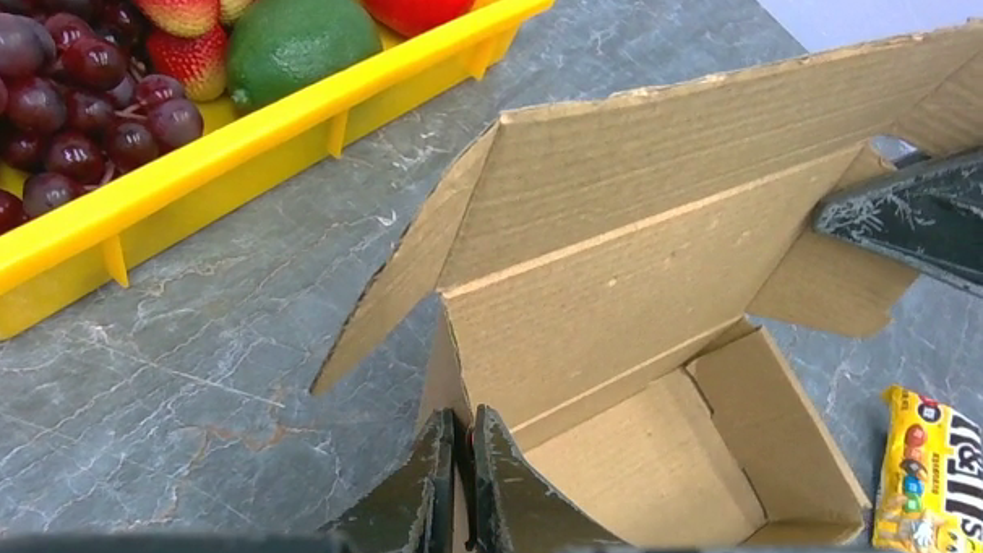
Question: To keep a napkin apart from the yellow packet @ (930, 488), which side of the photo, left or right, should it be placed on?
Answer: left

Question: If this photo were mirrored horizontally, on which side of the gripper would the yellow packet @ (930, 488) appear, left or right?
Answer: left

